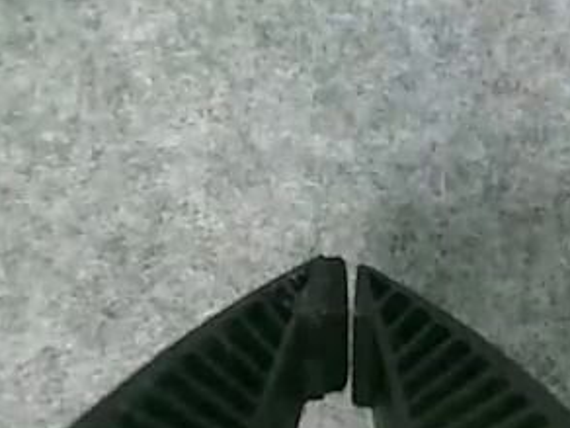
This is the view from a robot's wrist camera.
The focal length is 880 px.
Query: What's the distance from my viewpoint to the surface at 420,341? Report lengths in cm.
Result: 11 centimeters
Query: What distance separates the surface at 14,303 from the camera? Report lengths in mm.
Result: 154 millimeters
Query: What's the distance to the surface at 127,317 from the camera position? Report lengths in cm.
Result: 15 centimeters
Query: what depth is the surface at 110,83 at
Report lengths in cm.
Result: 15 centimeters
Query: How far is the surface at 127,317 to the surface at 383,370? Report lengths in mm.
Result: 55 millimeters
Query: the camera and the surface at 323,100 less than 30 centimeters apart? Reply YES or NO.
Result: YES
